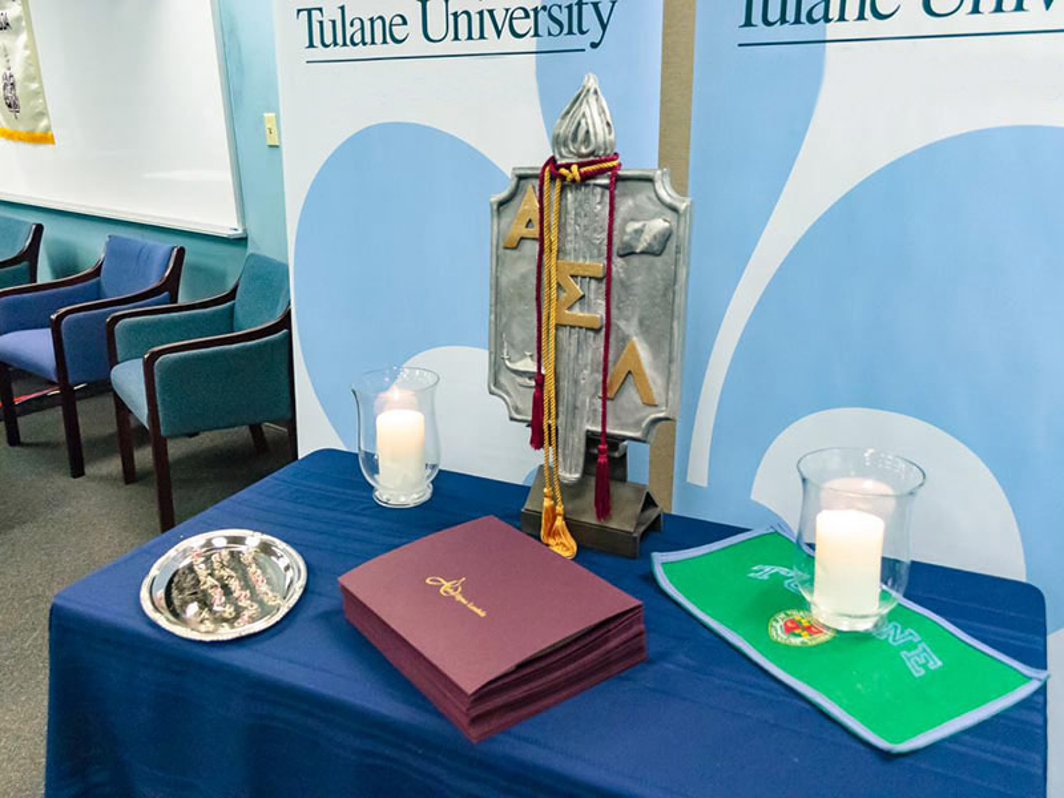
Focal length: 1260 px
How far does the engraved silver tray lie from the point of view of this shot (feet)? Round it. 5 feet.
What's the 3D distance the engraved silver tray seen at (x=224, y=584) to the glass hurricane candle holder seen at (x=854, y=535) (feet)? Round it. 3 feet.
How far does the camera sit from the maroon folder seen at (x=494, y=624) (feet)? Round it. 5 feet.
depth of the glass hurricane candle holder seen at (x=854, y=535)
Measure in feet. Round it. 5 feet.
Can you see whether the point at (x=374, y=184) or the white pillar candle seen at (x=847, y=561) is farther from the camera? The point at (x=374, y=184).
